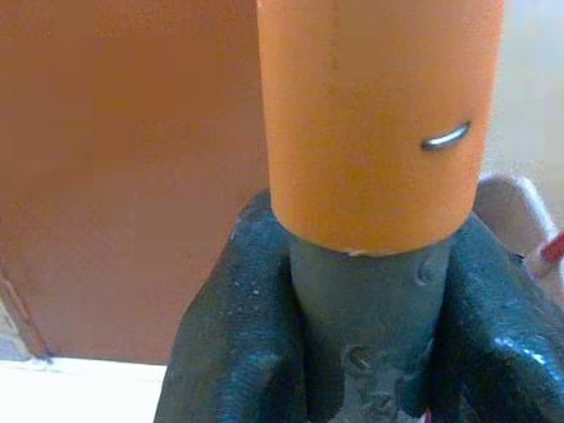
In three-dimensional space, how far apart are the surface at (x=324, y=295) and the surface at (x=240, y=264)?
1.2 cm
Give the depth of the surface at (x=213, y=327) relative to the camera.
1. 6.2 cm
2. 1.8 cm
3. 3.4 cm
4. 11.4 cm
1
The surface at (x=324, y=295) — depth?
1. 6.3 cm
2. 3.7 cm
1
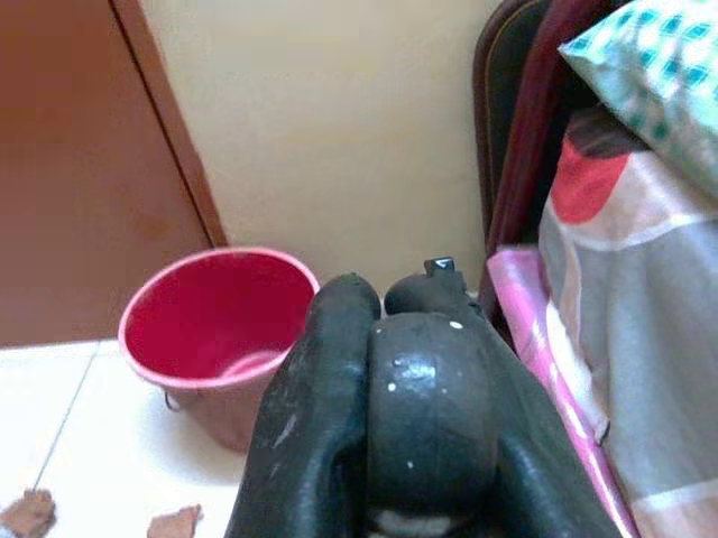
In three-dimensional space, how far apart are the surface at (x=84, y=361) and the surface at (x=524, y=136)?
1. 165.3 cm
2. 29.2 cm
3. 92.7 cm
4. 52.0 cm
3
Give the depth of the surface at (x=196, y=206) relative to the camera.
1. 36.0 cm
2. 76.7 cm
2
The surface at (x=524, y=136) — depth?
1. 195.9 cm
2. 54.0 cm
3. 373.0 cm
4. 102.9 cm
2
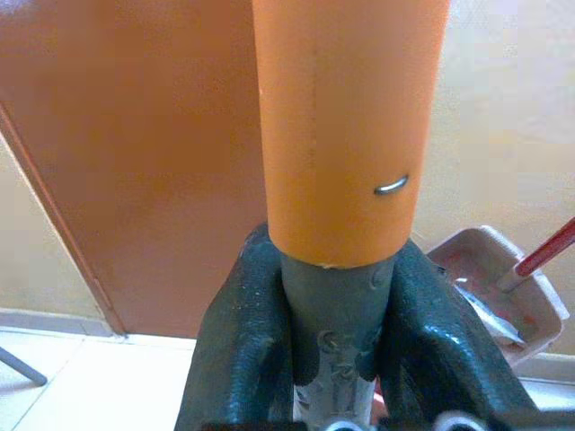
In three-dimensional space, how far apart are the surface at (x=393, y=271) and the surface at (x=360, y=386)?
1. 2.6 cm
2. 1.2 cm
1
Give the depth of the surface at (x=393, y=271) relative to the camera.
1. 1.1 cm
2. 3.7 cm
3. 2.0 cm
4. 6.8 cm
4
The surface at (x=360, y=386) — depth?
1. 15.7 cm
2. 7.6 cm
2
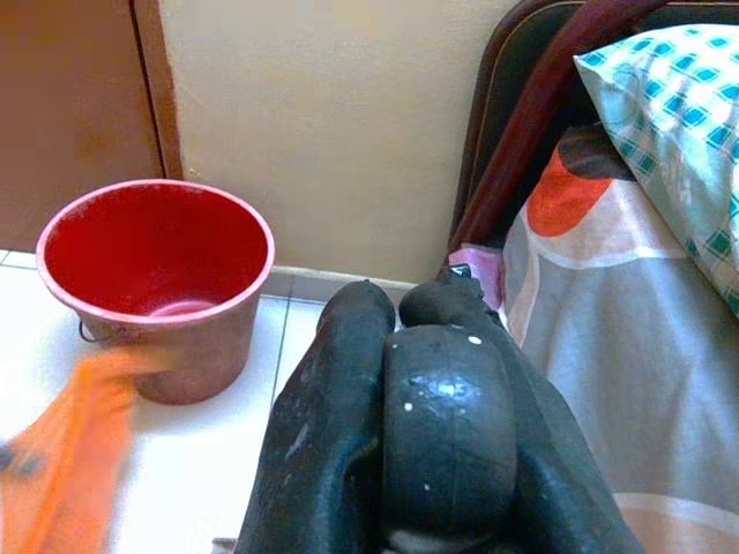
In three-dimensional space, how far apart are the surface at (x=470, y=375) and the surface at (x=271, y=319)?
1. 87.0 cm
2. 59.2 cm
1
Give the depth of the surface at (x=327, y=139) relative to the camera.
1. 22.0 cm
2. 70.0 cm
3. 39.2 cm
2
The surface at (x=271, y=319) — depth?
1. 90.2 cm
2. 159.6 cm
1
